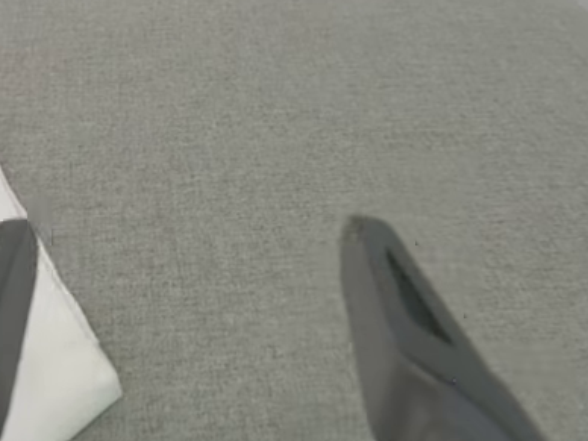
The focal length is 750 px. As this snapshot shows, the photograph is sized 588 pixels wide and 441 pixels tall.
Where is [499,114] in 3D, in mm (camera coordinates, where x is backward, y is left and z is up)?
(-309, -80, 43)

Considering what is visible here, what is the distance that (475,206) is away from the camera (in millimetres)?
270

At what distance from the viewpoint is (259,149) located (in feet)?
0.898

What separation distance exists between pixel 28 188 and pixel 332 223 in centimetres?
10.3

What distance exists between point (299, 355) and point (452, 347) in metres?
0.135

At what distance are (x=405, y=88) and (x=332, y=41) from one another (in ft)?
0.137

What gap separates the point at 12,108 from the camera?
27.4 centimetres

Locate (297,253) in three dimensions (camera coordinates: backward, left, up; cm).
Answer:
(-24.3, 0.0, -1.0)

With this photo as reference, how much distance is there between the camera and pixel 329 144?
0.282 metres

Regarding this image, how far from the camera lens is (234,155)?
27.0 centimetres

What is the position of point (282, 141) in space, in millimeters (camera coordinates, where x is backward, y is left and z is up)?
(-279, 5, 29)

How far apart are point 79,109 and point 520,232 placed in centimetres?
16.3

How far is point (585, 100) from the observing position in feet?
1.065

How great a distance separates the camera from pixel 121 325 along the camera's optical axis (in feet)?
0.718

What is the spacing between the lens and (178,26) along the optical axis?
32.7cm

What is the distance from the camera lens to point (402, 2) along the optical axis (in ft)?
1.195

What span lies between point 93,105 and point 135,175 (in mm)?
43
